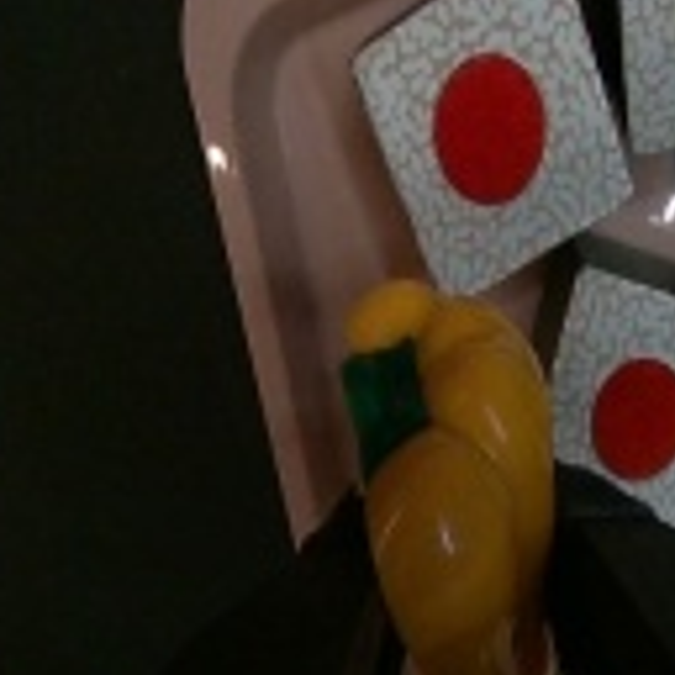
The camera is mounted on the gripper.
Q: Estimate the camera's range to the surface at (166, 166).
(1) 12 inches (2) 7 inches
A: 2
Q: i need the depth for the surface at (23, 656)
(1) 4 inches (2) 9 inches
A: 2
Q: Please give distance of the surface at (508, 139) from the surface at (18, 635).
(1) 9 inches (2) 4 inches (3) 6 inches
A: 3
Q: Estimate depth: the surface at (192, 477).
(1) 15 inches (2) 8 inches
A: 2
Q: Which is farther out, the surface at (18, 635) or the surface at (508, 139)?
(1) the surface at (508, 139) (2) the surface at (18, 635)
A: 2
